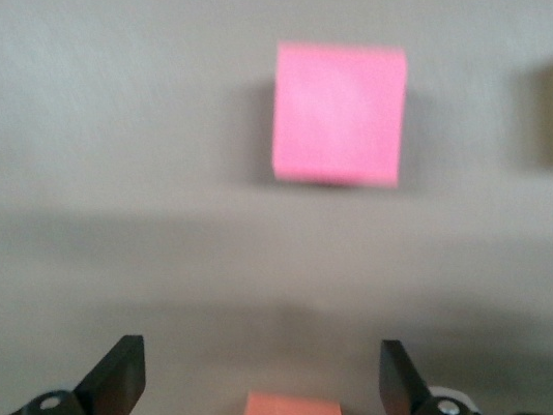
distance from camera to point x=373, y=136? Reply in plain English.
Maybe 183 mm.
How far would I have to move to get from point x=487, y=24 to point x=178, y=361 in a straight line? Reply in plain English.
About 287 mm apart.
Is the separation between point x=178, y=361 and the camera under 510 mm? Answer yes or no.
Yes
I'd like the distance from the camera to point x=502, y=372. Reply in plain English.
Somewhere near 254 mm.
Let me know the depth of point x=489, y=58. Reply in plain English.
Around 231 mm.
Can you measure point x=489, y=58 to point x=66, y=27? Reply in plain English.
The distance is about 258 mm.
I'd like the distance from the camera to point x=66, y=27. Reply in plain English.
Its depth is about 252 mm.
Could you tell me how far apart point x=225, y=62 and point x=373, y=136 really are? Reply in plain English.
112 mm or so.
